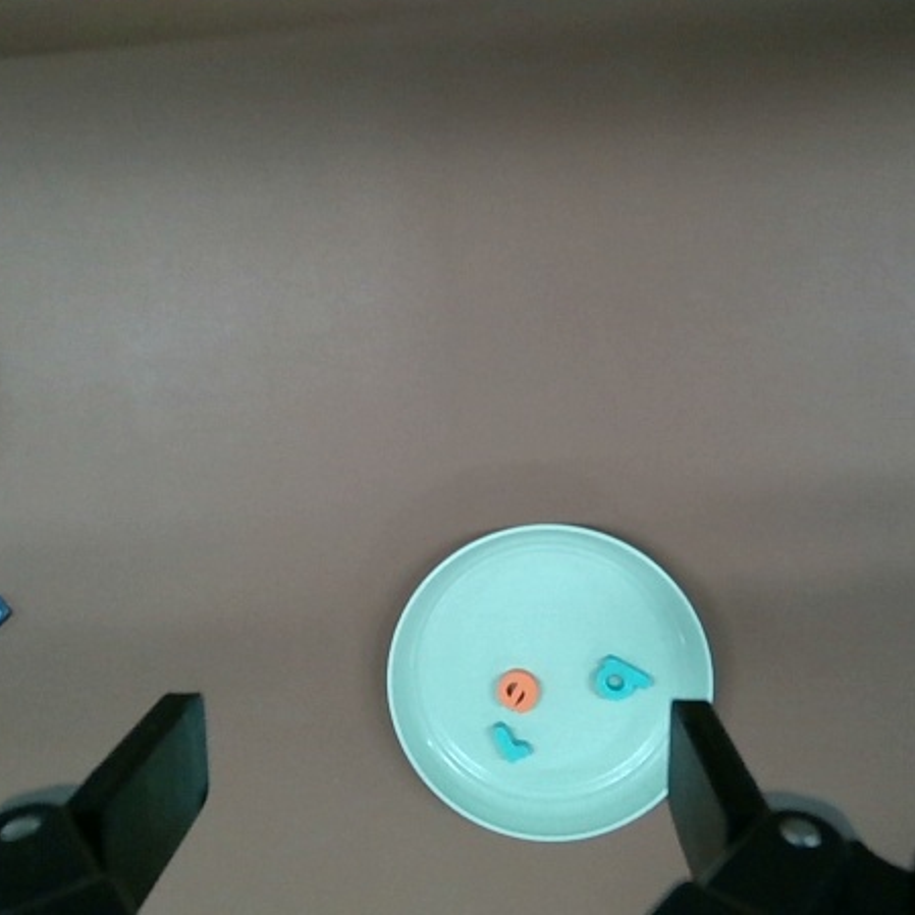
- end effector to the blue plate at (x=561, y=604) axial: 32.3 cm
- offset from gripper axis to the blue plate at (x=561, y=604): right by 5.5 cm / down by 8.8 cm
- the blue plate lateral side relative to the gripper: right
